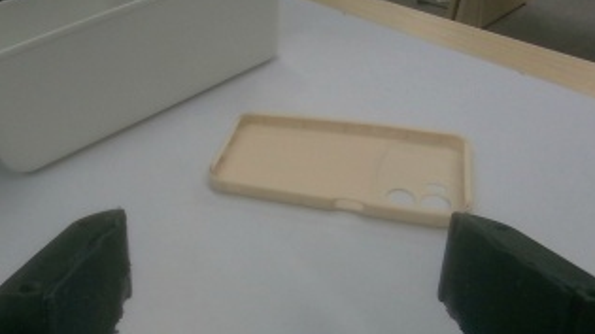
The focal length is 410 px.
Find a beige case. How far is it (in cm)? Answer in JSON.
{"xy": [339, 163], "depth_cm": 28.9}
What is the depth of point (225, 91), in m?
0.370
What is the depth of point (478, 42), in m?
0.428
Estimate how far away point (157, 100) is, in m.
0.343
